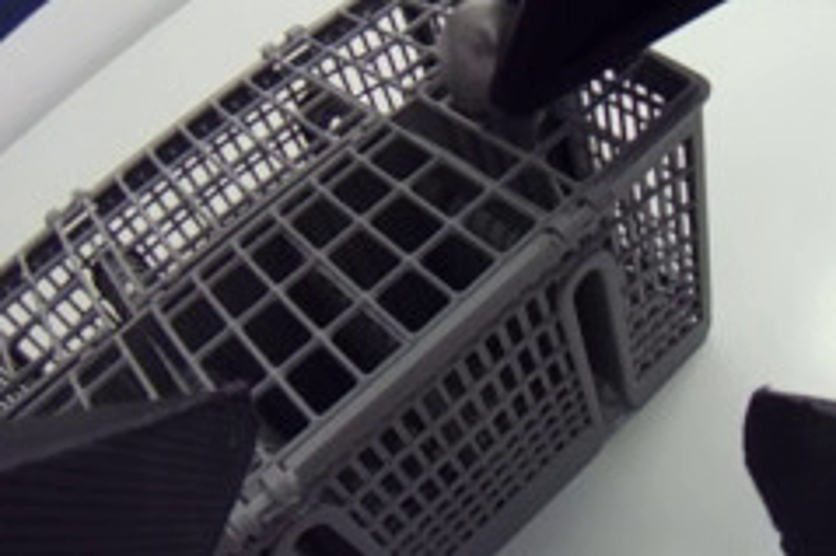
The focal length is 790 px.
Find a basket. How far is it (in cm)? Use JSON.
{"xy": [341, 253], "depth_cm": 20.0}
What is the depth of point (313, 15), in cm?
53.7
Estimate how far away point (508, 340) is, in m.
0.203
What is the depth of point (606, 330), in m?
0.236
